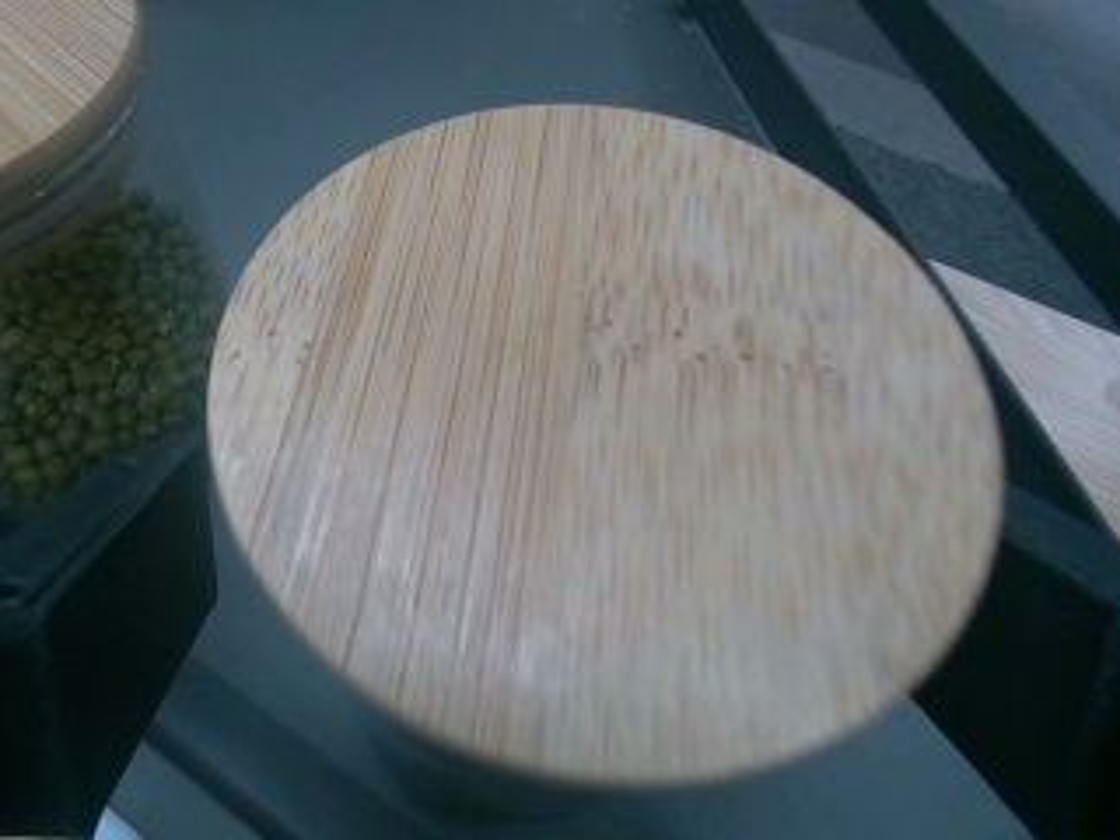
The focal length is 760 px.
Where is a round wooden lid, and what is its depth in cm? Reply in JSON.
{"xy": [603, 435], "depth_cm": 6.5}
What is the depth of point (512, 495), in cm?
6.2
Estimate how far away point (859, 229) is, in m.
0.077
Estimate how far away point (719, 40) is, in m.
0.211
